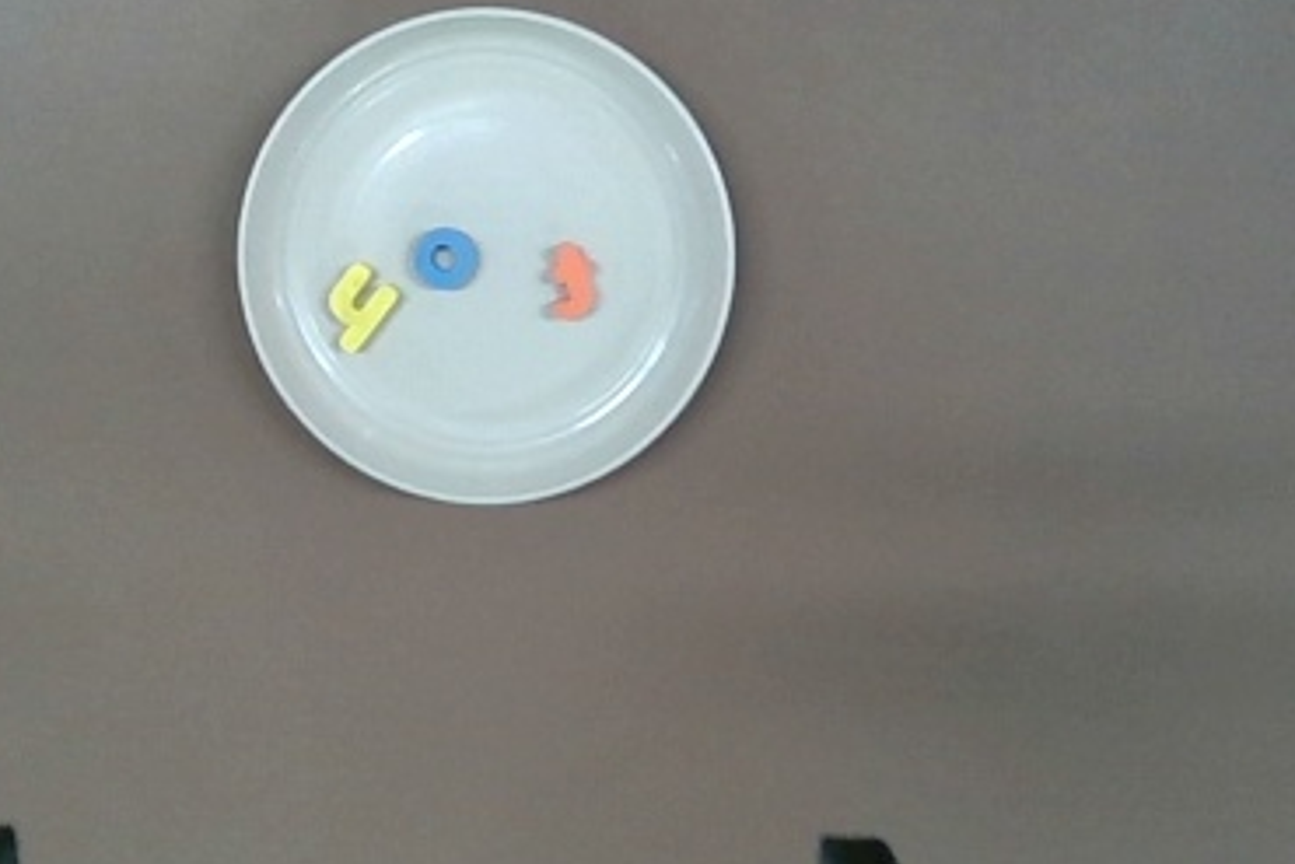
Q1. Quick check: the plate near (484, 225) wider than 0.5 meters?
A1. nope

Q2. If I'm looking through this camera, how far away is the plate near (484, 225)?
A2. approx. 21.9 inches

